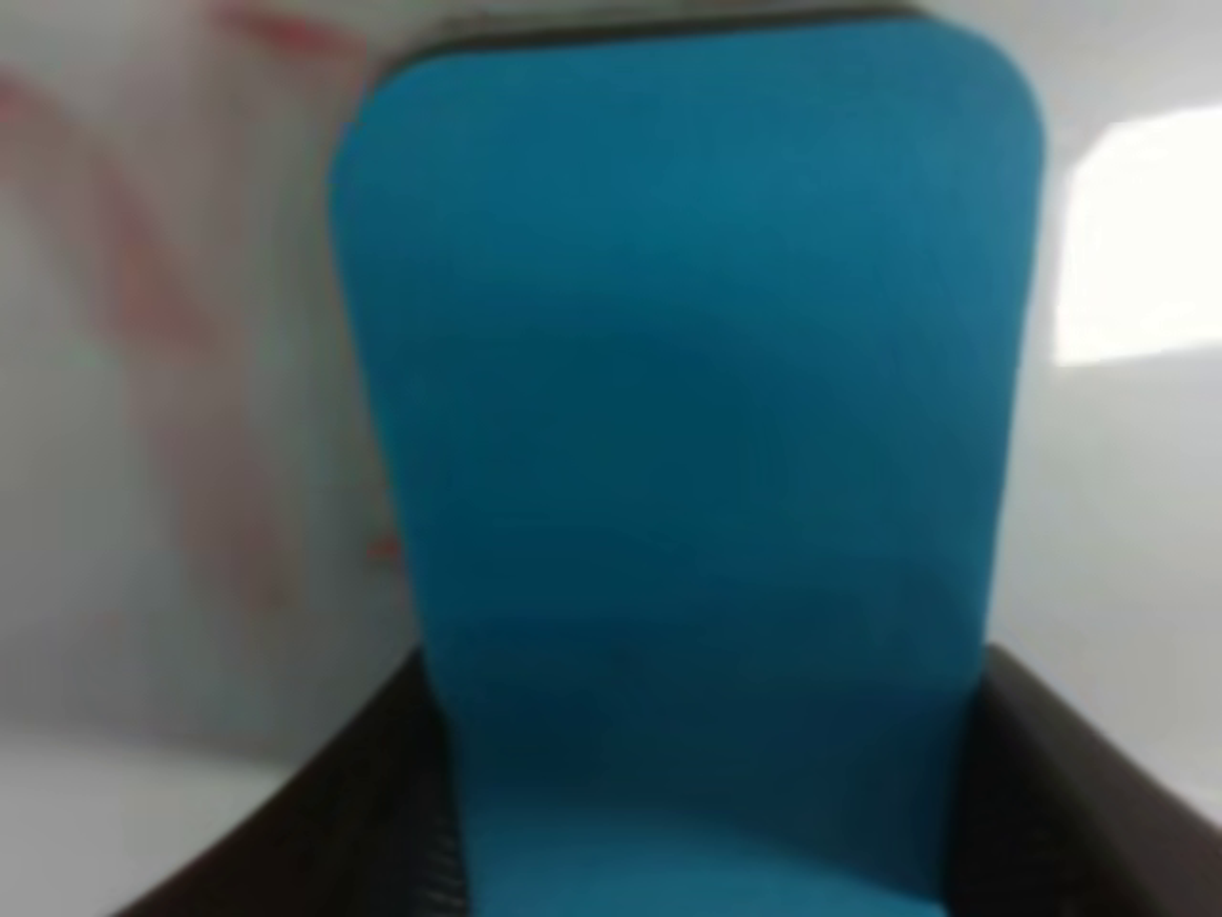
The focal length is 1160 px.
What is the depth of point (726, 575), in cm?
9.8
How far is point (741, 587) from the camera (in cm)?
9.9
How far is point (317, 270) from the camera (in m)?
0.098
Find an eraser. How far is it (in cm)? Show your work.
Location: (688, 480)
Edge pixels: (388, 464), (1005, 464)
Size in pixels = 1005 − 388 = 617 px
True size ≈ 5.0 cm
Depth = focal length × true size / size in pixels = 1160 × 5.0 / 617 = 9.4 cm
